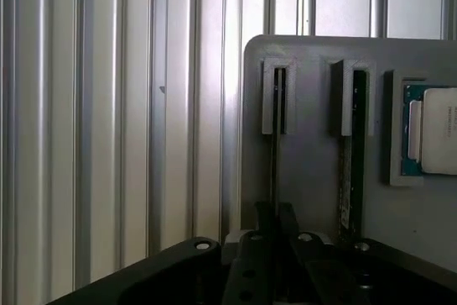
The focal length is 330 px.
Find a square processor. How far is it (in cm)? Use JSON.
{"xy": [454, 126], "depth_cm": 15.8}
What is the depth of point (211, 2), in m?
0.180
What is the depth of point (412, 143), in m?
0.159
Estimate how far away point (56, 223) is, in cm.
18.0
